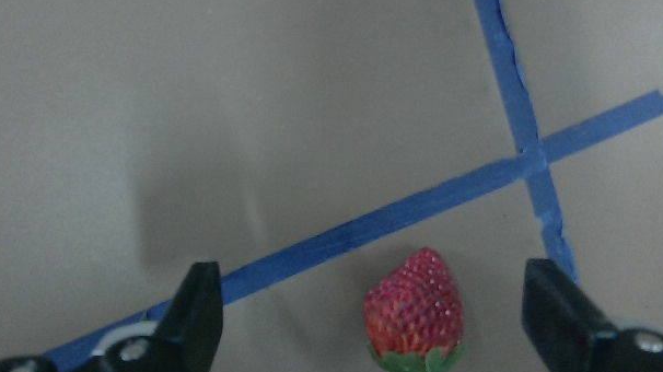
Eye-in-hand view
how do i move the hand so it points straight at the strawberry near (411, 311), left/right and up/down Right 1.1 centimetres, down 0.6 centimetres
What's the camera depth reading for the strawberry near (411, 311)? Around 14.9 centimetres
